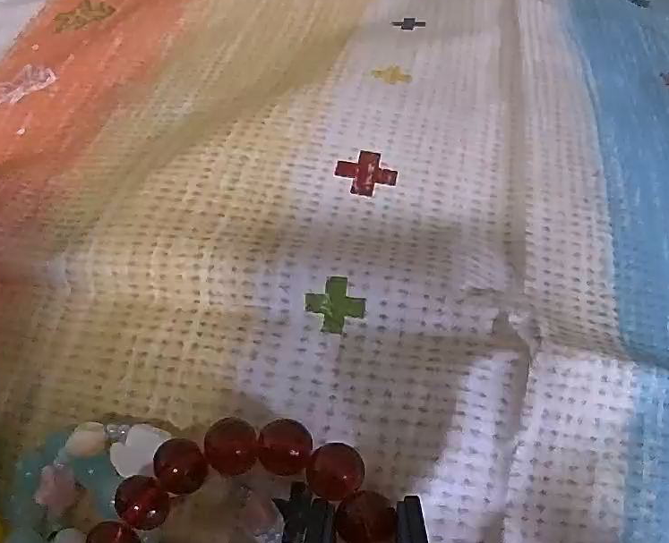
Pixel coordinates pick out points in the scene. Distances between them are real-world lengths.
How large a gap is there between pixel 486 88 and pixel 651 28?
15.7 cm

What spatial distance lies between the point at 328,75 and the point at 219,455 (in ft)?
0.53

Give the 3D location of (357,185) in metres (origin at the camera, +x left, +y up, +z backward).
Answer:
(-0.007, 0.028, -0.180)

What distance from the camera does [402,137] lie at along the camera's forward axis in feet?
0.64

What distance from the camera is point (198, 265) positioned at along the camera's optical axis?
0.16m

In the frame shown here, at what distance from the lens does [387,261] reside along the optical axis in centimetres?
16.0

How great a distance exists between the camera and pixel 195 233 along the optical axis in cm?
17.1

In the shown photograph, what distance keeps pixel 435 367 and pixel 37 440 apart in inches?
4.55

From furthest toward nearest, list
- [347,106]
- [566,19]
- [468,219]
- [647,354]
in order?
[566,19] > [347,106] > [468,219] > [647,354]

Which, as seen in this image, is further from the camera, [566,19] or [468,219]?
[566,19]

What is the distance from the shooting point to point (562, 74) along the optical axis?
0.23m

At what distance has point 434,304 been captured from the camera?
150mm

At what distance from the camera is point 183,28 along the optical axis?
0.26 meters

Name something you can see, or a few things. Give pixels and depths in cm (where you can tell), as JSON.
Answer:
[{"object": "striped blanket", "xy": [465, 205], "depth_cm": 17.6}, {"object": "red bead bracelet", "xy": [232, 447]}]

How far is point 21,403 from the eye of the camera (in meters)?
0.14

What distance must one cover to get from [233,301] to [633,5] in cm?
31.7

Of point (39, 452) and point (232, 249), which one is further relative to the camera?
point (232, 249)

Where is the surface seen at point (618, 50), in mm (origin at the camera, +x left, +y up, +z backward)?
(-143, 125, -248)
